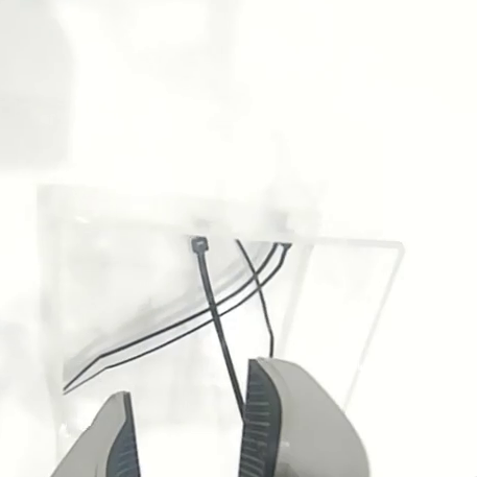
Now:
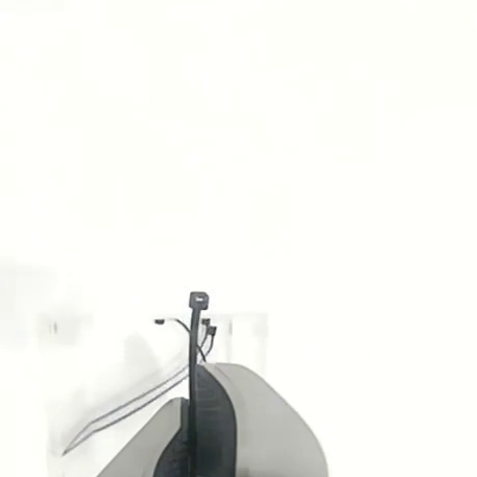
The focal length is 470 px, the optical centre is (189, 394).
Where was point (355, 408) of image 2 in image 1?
[430, 355]
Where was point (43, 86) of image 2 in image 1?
out of view
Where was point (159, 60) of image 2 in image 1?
out of view
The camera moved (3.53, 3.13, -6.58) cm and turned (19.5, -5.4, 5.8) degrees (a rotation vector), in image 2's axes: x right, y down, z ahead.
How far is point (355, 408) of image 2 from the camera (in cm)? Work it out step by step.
In image 1: (430, 355)
Lens distortion: small
Corrected for the turn = (430, 355) rotated by (-19.5, 5.4, -5.8) degrees = (498, 491)
Parallax in x = 498 - 355 = 143 px
Pixels from centre = 498 - 189 = 309 px
Depth = (focal length * move right - pixels from centre * move ahead) / parallax = (470 * 3.53 - 309 * (-6.58)) / 143 = (1659.1 - (-2033.22)) / 143 = 3692.32 / 143 = 25.8 cm
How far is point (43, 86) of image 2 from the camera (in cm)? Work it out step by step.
In image 1: out of view, so can't triangulate
Estimated depth: about 19.6 cm
